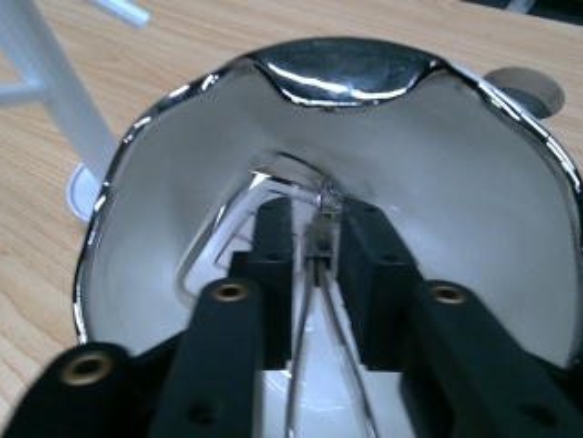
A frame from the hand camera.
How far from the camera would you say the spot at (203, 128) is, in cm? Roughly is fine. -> 11 centimetres
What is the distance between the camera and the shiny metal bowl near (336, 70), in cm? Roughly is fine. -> 10 centimetres
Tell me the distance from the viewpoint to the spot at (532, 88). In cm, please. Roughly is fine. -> 26 centimetres
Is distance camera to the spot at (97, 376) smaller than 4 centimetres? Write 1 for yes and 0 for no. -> 0
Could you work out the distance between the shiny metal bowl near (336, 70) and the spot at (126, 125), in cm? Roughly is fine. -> 21 centimetres
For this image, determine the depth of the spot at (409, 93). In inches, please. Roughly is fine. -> 4 inches
